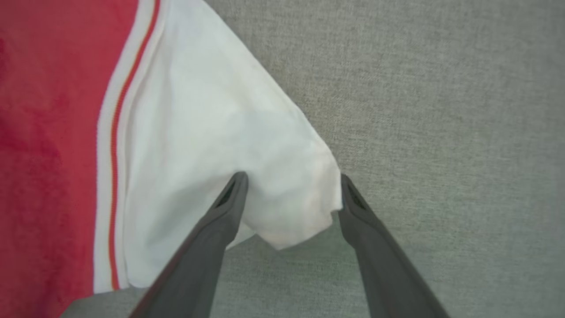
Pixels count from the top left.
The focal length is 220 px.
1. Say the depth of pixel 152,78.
Its depth is about 9.8 centimeters.
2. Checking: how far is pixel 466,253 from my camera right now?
Its depth is about 11.5 centimeters.
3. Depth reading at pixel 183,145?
It's about 9.8 centimeters away.
